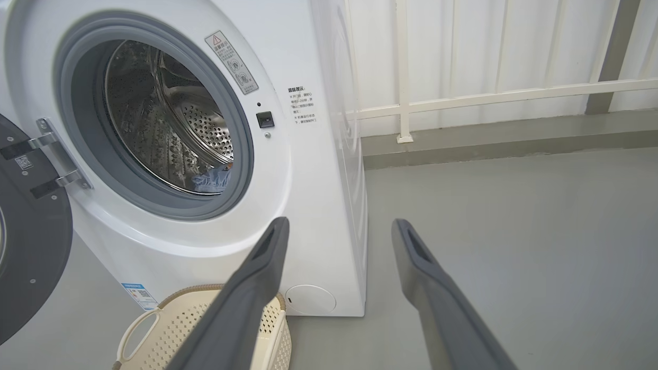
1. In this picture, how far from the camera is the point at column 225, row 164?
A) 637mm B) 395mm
A
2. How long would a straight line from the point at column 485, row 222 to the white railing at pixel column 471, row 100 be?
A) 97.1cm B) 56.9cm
B
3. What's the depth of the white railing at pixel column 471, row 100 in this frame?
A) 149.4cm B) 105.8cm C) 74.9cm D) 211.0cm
B
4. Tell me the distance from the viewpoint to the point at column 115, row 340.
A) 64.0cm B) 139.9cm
A
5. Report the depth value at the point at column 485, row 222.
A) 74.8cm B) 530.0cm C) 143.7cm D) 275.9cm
A
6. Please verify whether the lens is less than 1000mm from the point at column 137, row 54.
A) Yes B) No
A
